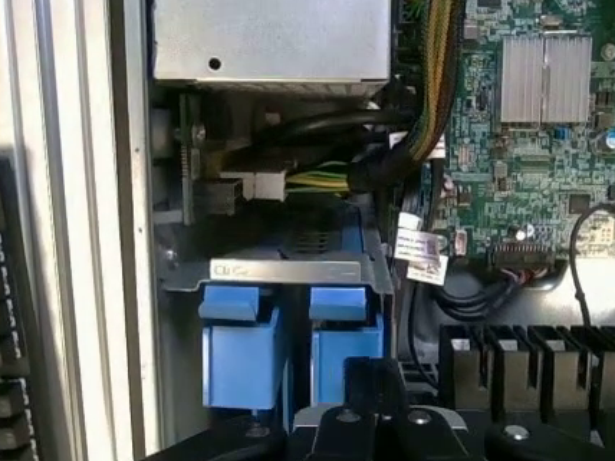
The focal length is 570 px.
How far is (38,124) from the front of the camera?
329 mm

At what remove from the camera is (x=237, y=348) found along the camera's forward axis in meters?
0.173

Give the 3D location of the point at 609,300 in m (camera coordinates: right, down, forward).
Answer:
(0.171, 0.040, 0.313)

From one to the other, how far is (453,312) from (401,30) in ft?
0.484

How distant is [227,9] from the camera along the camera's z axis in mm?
145

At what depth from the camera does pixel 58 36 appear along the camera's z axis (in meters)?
0.318

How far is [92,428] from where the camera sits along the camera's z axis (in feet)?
1.208

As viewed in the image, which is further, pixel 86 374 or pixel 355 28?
pixel 86 374

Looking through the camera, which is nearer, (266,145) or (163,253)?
(163,253)

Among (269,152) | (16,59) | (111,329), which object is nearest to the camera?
(269,152)

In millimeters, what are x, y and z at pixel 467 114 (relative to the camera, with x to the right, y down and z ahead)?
(83, -60, 288)

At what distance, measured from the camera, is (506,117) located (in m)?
0.279

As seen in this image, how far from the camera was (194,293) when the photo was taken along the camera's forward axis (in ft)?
0.603

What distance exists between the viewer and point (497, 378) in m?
0.238

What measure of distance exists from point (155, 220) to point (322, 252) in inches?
2.02

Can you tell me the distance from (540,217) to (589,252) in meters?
0.033

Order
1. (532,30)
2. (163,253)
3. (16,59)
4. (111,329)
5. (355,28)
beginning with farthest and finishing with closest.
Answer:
(111,329) → (16,59) → (532,30) → (163,253) → (355,28)

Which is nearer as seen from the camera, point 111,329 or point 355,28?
point 355,28

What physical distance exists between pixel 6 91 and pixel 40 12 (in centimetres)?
5.0

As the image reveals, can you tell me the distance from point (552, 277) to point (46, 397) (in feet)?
1.015

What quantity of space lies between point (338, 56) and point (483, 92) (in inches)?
6.47

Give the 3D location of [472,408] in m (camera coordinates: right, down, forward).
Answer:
(0.069, 0.075, 0.239)

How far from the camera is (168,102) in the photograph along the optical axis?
166mm
